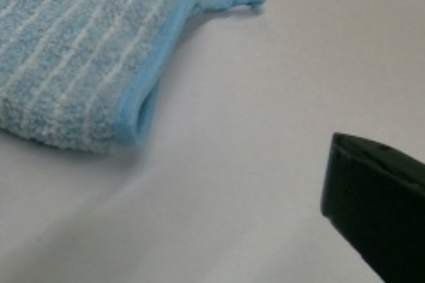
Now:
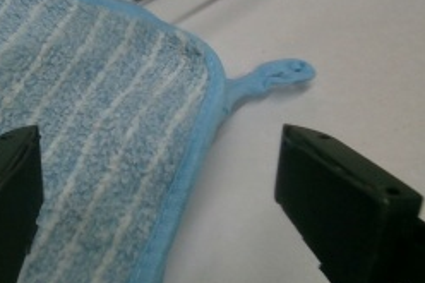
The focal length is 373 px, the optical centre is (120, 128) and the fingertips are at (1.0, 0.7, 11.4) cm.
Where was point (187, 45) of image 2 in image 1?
out of view
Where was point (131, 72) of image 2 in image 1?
out of view
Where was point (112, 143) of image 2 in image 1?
[115, 9]
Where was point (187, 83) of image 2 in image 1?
out of view
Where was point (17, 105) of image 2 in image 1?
out of view
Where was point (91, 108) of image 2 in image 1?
out of view
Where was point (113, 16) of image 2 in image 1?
out of view
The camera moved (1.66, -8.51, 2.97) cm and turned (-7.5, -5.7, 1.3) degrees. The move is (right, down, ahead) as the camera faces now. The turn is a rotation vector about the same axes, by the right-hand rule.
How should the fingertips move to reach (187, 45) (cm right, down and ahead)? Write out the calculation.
In image 1: out of view, so can't triangulate
Depth ≈ 16.4 cm
Right of the camera = (x − centre x) × depth / focal length = (187 − 120) × 16.4 / 373 = 2.9 cm
Down from the camera = (y − centre y) × depth / focal length = (45 − 128) × 16.4 / 373 = -3.6 cm
Offset = (right, down, depth) − fingertips = (2.9, -3.6, 16.4) − (1.0, 0.7, 11.4) = (1.9, -4.3, 5.0) cm
Is that point where the fingertips would close? no
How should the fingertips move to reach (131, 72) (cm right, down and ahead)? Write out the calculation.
In image 1: out of view, so can't triangulate
Depth ≈ 15.9 cm
Right of the camera = (x − centre x) × depth / focal length = (131 − 120) × 15.9 / 373 = 0.5 cm
Down from the camera = (y − centre y) × depth / focal length = (72 − 128) × 15.9 / 373 = -2.4 cm
Offset = (right, down, depth) − fingertips = (0.5, -2.4, 15.9) − (1.0, 0.7, 11.4) = (-0.5, -3.1, 4.5) cm
Is that point where the fingertips would close? no
